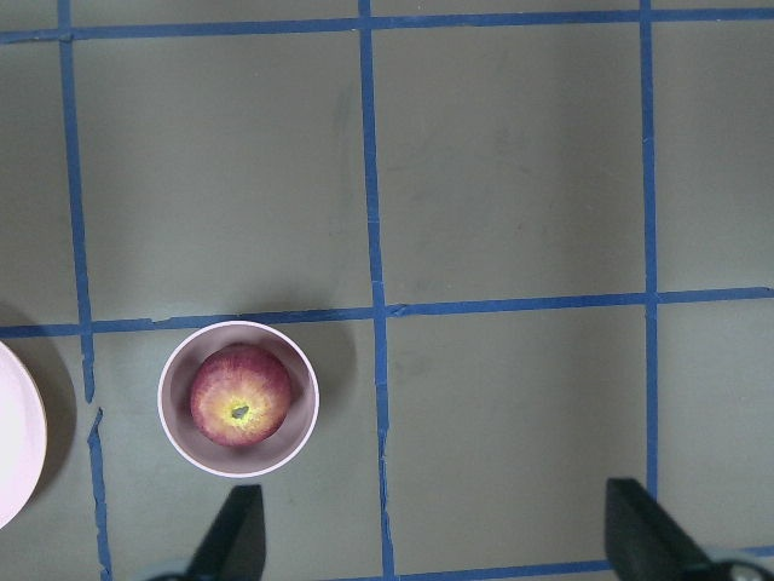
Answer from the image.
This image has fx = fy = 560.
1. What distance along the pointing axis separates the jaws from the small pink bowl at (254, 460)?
269 millimetres
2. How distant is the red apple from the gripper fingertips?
281 millimetres
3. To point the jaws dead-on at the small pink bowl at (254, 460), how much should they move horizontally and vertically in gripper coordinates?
left by 120 millimetres, down by 103 millimetres
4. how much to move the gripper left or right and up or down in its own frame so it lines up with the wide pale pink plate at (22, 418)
left by 319 millimetres, down by 78 millimetres
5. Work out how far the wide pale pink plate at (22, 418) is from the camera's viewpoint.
464 millimetres
